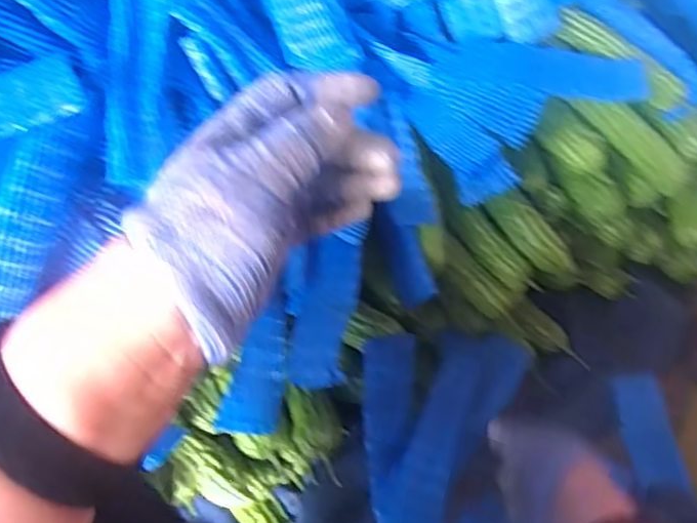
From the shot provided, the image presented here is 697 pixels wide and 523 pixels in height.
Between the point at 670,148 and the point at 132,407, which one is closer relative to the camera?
the point at 132,407

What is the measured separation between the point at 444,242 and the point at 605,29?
312mm

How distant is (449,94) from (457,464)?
1.249 feet

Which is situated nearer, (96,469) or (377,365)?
(96,469)

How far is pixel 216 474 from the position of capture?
0.675 metres

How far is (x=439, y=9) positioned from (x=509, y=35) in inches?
3.20

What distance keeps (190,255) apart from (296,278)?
15.44 inches

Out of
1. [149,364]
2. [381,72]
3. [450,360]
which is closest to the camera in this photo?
[149,364]

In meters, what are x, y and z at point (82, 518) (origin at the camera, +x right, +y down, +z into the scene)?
(-0.101, 0.098, 0.268)

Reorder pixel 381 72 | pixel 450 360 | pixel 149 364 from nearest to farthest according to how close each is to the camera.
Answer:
pixel 149 364 < pixel 381 72 < pixel 450 360

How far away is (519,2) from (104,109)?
0.417 m

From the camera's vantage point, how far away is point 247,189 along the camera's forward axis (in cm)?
24.8

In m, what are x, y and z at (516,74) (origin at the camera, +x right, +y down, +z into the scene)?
(0.174, -0.194, 0.648)

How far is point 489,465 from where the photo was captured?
0.639 meters

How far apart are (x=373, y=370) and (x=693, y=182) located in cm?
43.1

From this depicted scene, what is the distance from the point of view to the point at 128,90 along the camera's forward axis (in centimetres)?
51.2

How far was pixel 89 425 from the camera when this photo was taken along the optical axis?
0.247m

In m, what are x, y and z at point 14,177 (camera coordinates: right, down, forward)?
(-0.236, -0.061, 0.479)

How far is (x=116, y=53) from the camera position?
0.515 m

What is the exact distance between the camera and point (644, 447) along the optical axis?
0.725 m

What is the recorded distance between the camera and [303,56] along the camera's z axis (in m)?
0.574

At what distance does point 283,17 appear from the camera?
0.578m

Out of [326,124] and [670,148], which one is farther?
[670,148]
